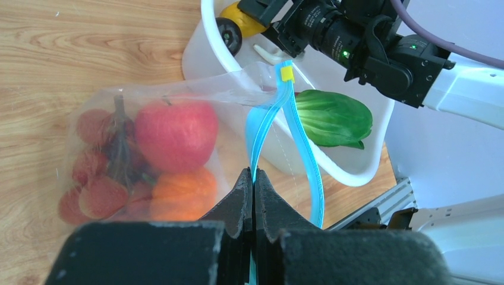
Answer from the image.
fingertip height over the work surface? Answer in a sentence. I'd estimate 23.6 centimeters.
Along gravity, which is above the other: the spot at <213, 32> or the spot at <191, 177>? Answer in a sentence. The spot at <213, 32> is higher.
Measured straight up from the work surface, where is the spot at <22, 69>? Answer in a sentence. It's 0.0 centimeters up.
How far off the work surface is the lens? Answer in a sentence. The camera is at 35.9 centimeters.
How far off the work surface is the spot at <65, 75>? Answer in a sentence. Its height is 0.0 centimeters.
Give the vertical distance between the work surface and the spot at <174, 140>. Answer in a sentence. It's 13.8 centimeters up.
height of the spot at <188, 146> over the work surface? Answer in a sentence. It's 14.1 centimeters up.
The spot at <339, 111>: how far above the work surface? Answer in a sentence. It's 12.3 centimeters up.
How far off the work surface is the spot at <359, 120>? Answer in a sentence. It's 13.7 centimeters up.
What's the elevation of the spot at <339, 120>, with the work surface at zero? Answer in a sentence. It's 12.3 centimeters up.
